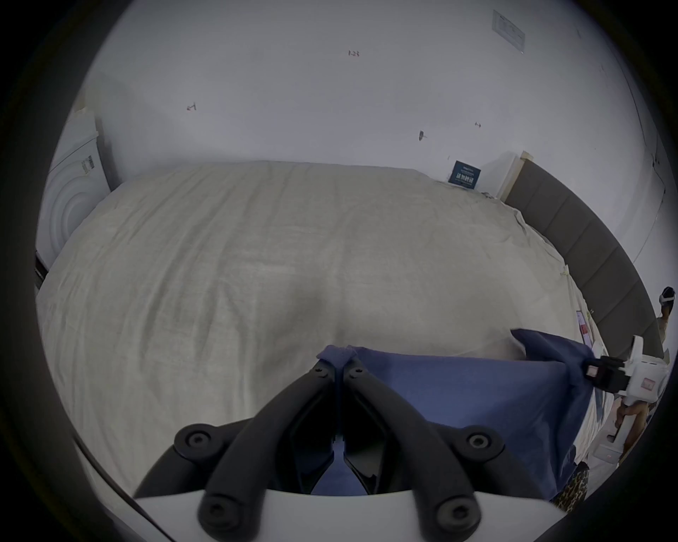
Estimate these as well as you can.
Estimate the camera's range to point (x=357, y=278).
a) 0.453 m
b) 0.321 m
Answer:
b) 0.321 m
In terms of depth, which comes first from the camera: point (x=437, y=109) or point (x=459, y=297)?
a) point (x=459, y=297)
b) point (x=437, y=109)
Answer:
a) point (x=459, y=297)
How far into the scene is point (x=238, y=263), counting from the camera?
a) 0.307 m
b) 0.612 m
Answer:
a) 0.307 m
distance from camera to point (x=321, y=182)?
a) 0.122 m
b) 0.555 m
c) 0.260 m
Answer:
b) 0.555 m
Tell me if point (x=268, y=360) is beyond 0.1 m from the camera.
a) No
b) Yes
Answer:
b) Yes
